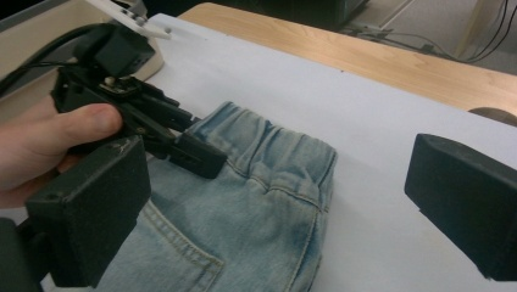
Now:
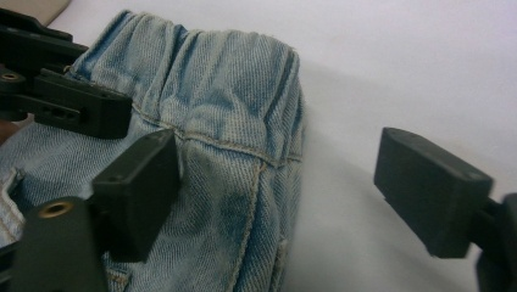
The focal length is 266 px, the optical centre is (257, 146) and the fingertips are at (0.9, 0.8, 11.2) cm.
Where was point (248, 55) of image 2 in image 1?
[313, 151]
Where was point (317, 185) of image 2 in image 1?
[336, 228]
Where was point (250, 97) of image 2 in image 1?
[313, 173]
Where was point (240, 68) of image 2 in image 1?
[309, 157]
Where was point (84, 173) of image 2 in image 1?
[187, 197]
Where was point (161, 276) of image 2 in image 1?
[244, 266]
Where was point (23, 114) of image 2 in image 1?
[165, 156]
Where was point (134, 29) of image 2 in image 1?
[239, 117]
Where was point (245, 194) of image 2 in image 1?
[308, 223]
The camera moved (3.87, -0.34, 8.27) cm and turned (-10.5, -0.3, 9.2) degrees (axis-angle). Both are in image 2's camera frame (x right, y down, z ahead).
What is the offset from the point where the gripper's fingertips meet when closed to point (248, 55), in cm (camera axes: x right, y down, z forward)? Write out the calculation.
Match in image 1: (313, 151)
Lens distortion: small
Corrected for the turn = (313, 151) rotated by (10.5, 0.3, -9.2) degrees = (312, 93)
Disparity in x = 312 − 248 = 64 px
Pixels from centre = 312 − 257 = 55 px
Depth = (focal length × move right − pixels from centre × move ahead) / disparity = (266 × 3.87 − 55 × 8.27) / 64 = (1029.42 − 454.85) / 64 = 574.57 / 64 = 9.0 cm
Right of the camera = (x − centre x) × depth / focal length = (248 − 257) × 9.0 / 266 = -0.3 cm
Down from the camera = (y − centre y) × depth / focal length = (55 − 146) × 9.0 / 266 = -3.1 cm
From the fingertips = (right, down, depth) − fingertips = (-0.3, -3.1, 9.0) − (0.9, 0.8, 11.2) = (-1.2, -3.9, -2.2) cm
Between the fingers? no
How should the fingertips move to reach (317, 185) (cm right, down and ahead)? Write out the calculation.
Match in image 1: (336, 228)
Lens distortion: small
Corrected for the turn = (336, 228) rotated by (10.5, 0.3, -9.2) degrees = (343, 164)
Disparity in x = 343 − 317 = 26 px
Pixels from centre = 343 − 257 = 86 px
Depth = (focal length × move right − pixels from centre × move ahead) / disparity = (266 × 3.87 − 86 × 8.27) / 26 = (1029.42 − 711.22) / 26 = 318.2 / 26 = 12.2 cm
Right of the camera = (x − centre x) × depth / focal length = (317 − 257) × 12.2 / 266 = 2.8 cm
Down from the camera = (y − centre y) × depth / focal length = (185 − 146) × 12.2 / 266 = 1.8 cm
From the fingertips = (right, down, depth) − fingertips = (2.8, 1.8, 12.2) − (0.9, 0.8, 11.2) = (1.9, 1.0, 1.0) cm
Between the fingers? maybe
